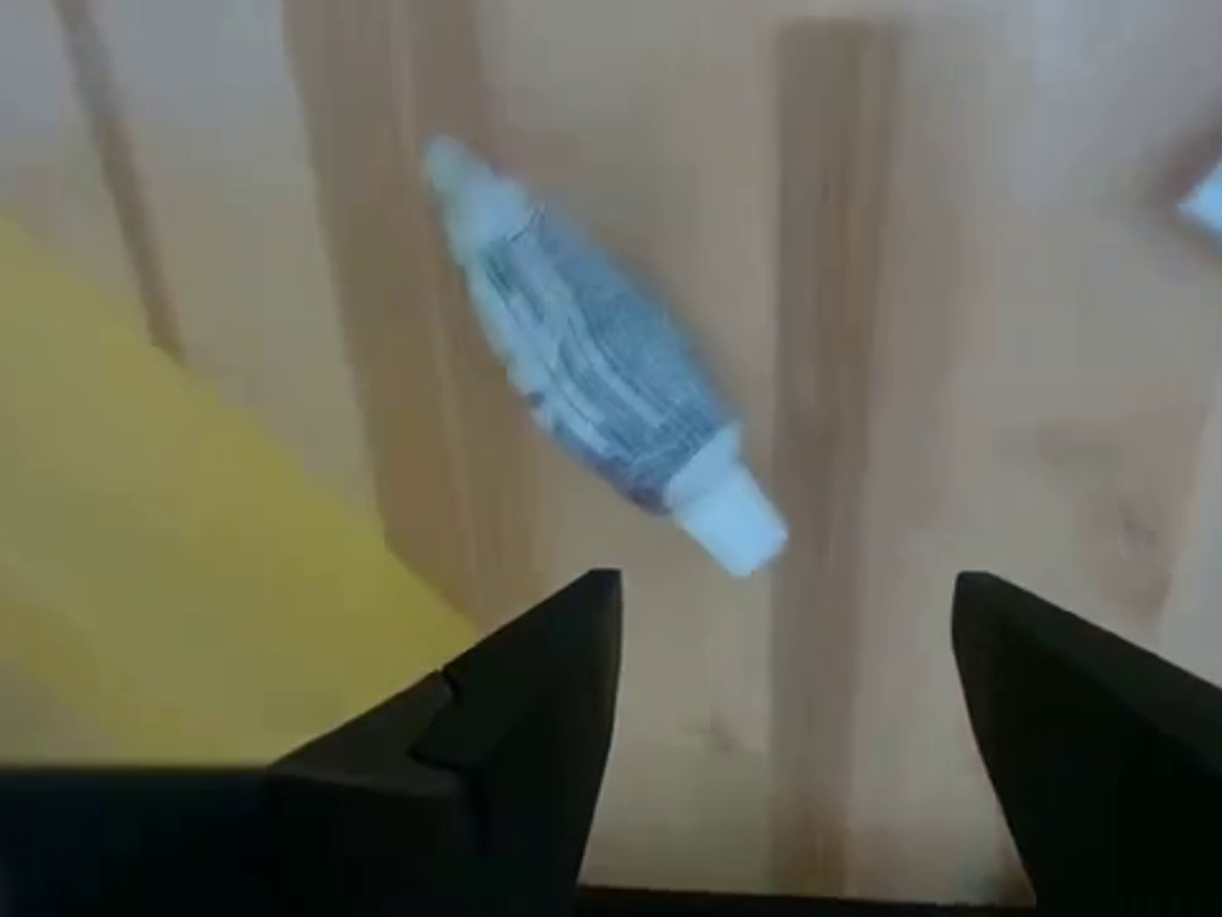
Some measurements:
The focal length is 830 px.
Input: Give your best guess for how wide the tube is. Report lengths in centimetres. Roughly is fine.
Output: 3 cm
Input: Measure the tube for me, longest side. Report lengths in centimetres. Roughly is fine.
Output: 9 cm
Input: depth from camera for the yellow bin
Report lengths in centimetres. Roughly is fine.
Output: 19 cm
